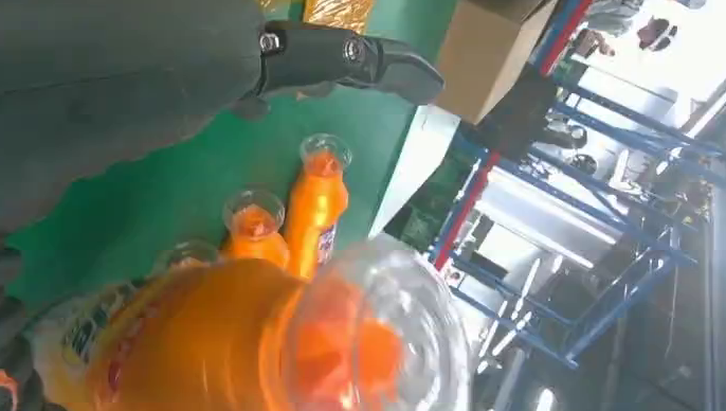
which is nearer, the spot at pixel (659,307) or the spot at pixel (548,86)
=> The spot at pixel (548,86)
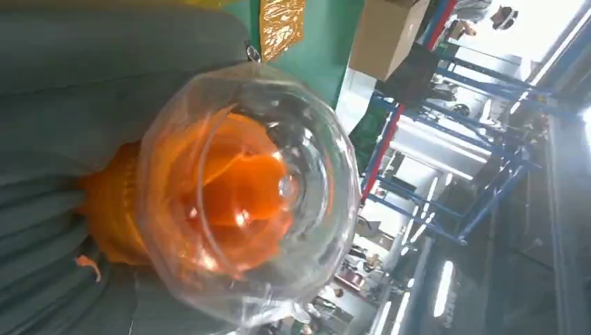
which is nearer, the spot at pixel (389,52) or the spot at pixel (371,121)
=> The spot at pixel (389,52)
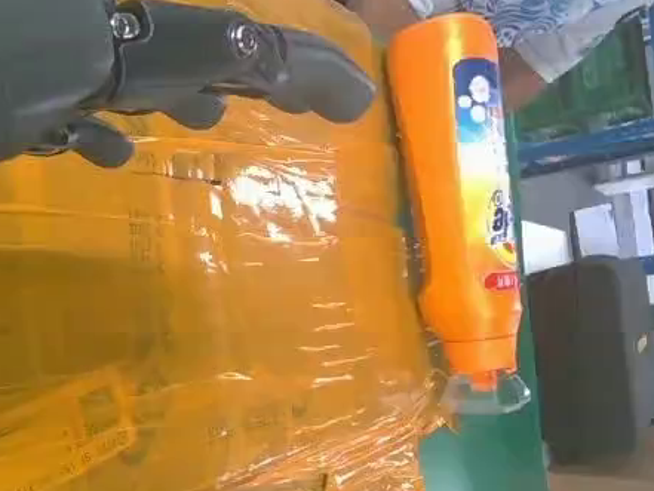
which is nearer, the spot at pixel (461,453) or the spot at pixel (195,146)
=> The spot at pixel (195,146)
